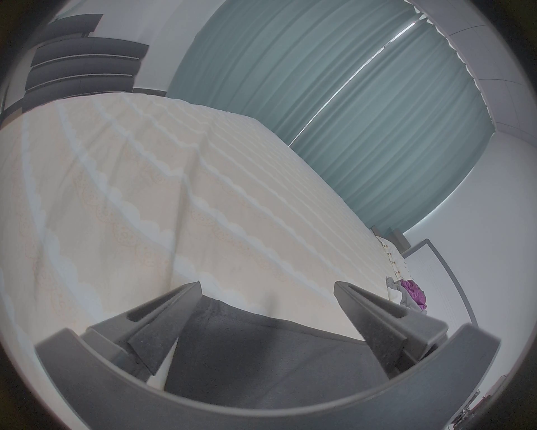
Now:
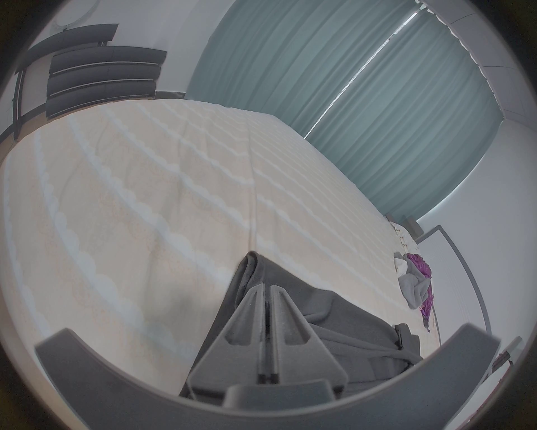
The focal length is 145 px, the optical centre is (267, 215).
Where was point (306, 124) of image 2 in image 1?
[291, 131]
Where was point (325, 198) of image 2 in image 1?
[313, 230]
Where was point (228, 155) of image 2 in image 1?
[150, 176]
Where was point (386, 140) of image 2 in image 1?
[377, 150]
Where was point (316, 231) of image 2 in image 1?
[297, 308]
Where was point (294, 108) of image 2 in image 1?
[279, 112]
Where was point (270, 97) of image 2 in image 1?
[253, 99]
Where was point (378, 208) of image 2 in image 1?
[365, 221]
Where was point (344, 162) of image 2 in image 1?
[331, 173]
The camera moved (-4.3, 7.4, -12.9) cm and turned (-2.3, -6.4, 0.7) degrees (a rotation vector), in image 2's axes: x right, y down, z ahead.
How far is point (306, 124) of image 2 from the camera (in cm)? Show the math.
Match in image 1: (291, 131)
Lens distortion: too large to triangulate
Estimated depth ≈ 126.6 cm
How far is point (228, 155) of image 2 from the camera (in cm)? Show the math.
Match in image 1: (150, 176)
Lens distortion: too large to triangulate
Estimated depth ≈ 28.0 cm
